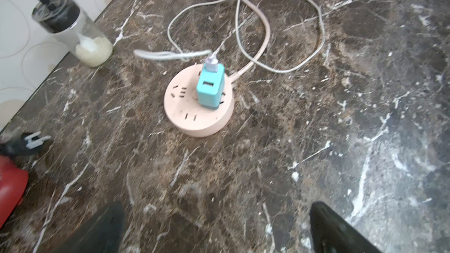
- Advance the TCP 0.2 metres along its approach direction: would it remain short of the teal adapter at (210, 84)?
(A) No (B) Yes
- (A) No
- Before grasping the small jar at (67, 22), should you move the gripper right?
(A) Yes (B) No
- (B) No
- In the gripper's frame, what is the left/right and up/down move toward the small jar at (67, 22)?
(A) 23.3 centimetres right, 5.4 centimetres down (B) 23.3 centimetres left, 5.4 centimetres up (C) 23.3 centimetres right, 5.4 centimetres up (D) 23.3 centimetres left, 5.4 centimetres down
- (B) 23.3 centimetres left, 5.4 centimetres up
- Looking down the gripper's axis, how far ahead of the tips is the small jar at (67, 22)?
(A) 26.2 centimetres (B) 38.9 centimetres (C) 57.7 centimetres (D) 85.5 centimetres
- (A) 26.2 centimetres
